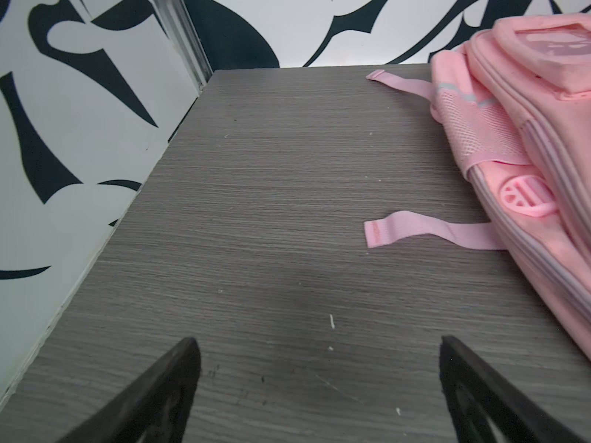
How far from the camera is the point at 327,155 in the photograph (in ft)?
0.973

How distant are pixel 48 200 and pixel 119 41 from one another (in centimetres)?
22.2

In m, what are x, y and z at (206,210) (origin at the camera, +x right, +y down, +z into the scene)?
(-0.097, -0.012, 0.283)

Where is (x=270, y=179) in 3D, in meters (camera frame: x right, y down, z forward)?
(-0.028, -0.047, 0.292)

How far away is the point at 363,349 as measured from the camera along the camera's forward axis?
18.1 cm

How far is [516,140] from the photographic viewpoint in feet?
0.678

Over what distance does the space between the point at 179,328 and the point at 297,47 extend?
44.2 cm

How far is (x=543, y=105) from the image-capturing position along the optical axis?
0.597 ft

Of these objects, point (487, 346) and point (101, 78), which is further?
point (101, 78)

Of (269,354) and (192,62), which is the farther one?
(192,62)

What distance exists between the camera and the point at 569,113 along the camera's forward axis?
0.169 metres

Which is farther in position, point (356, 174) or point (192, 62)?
point (192, 62)

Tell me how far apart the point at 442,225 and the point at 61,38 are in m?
0.443

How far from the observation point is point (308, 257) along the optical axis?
0.749 feet

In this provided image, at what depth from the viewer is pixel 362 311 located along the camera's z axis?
19.5cm

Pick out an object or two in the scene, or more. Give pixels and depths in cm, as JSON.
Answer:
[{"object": "loose pink strap", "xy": [425, 228], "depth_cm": 20.2}]

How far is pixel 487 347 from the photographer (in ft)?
0.548

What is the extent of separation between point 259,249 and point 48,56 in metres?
0.301
